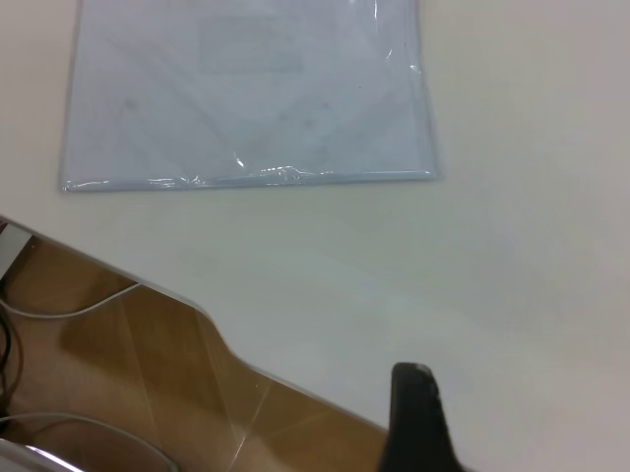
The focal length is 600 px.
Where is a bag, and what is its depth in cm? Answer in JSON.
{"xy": [246, 88], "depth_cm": 53.8}
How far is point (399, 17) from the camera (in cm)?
56.9
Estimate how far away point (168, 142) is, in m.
0.52
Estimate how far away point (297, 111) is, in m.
0.53
